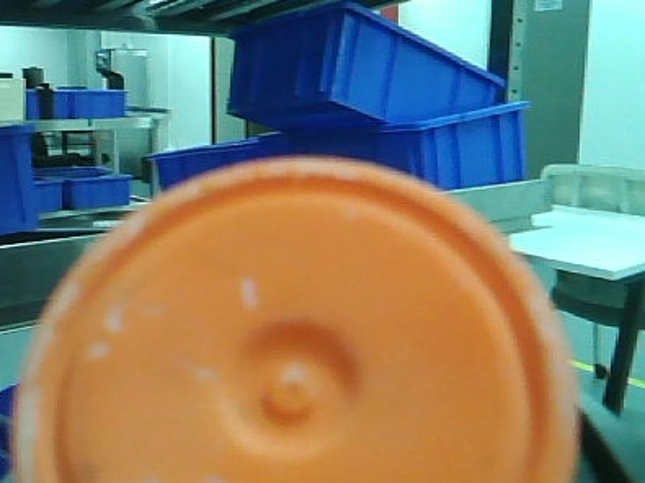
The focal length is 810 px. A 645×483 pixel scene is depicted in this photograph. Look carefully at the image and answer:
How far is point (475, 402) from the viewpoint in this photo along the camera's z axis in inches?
3.00

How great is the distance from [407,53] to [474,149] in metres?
0.196

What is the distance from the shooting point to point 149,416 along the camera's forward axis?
0.076 meters

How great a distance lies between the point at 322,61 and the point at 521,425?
4.283ft

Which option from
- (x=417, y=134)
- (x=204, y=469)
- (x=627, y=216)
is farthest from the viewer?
(x=627, y=216)

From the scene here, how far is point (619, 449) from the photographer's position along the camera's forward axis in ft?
0.309

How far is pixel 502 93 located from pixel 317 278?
1396 mm

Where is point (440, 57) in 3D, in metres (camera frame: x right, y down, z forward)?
(0.199, -0.312, 1.365)

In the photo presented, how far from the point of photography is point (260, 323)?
0.259 feet

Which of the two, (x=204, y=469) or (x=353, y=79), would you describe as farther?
(x=353, y=79)

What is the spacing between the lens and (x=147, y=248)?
0.080 meters

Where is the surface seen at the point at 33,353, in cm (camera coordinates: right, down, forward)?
(-2.8, 1.1, 7.9)

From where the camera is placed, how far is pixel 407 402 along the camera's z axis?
0.077 metres

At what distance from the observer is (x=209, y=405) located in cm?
7.7

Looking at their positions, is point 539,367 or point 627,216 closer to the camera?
point 539,367

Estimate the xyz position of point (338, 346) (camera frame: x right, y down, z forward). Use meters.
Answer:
(0.002, 0.010, 0.079)

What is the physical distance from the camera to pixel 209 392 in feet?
0.253

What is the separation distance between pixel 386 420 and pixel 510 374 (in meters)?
0.012

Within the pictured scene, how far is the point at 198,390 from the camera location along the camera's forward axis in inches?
3.04

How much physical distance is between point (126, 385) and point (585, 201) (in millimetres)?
2942

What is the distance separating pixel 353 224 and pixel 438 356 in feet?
0.050

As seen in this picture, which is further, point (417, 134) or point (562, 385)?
point (417, 134)

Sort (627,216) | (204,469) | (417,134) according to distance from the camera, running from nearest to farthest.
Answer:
(204,469) → (417,134) → (627,216)
